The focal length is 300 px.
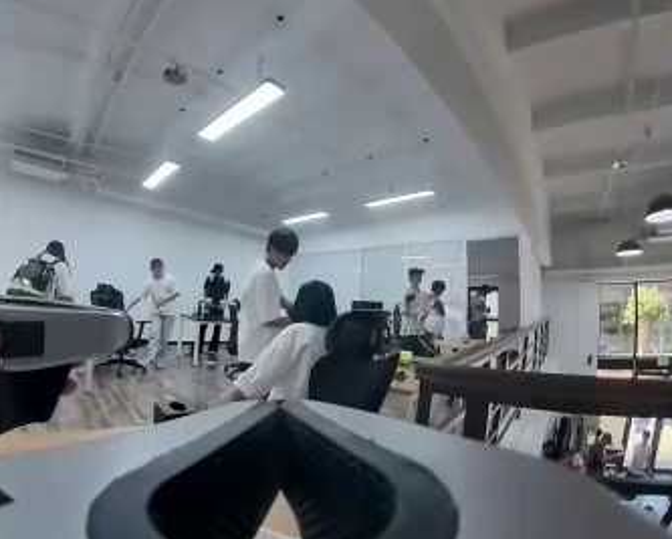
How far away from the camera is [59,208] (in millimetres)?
3682

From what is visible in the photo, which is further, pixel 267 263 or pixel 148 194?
pixel 148 194

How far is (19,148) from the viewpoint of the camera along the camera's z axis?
2.795m

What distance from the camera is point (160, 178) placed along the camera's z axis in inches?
151.16

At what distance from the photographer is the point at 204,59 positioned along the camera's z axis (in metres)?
2.605

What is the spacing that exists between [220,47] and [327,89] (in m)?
1.314

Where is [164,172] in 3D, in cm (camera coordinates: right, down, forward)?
(-233.2, -134.0, 365.4)

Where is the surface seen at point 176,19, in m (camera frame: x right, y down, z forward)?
(-1.365, -2.296, 2.030)

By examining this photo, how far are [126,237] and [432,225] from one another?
5.397 m

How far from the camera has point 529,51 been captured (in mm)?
2451

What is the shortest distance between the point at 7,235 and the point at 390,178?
6.624 metres

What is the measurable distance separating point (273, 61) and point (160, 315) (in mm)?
3729

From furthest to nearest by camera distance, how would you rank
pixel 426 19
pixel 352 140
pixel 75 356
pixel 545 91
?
pixel 352 140
pixel 545 91
pixel 426 19
pixel 75 356

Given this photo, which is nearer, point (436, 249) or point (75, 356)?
point (75, 356)

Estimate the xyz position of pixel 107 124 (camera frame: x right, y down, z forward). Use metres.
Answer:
(-3.214, -2.102, 3.352)

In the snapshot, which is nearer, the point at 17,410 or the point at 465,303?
the point at 17,410

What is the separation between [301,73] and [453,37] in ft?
8.242

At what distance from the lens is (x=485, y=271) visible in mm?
4818

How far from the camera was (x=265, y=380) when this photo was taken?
1.190 metres

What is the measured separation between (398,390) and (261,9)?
10.085 feet

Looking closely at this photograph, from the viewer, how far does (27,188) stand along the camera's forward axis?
325.4 cm

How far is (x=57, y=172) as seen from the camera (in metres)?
3.418

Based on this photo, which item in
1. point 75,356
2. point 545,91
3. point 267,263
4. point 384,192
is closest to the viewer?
point 75,356
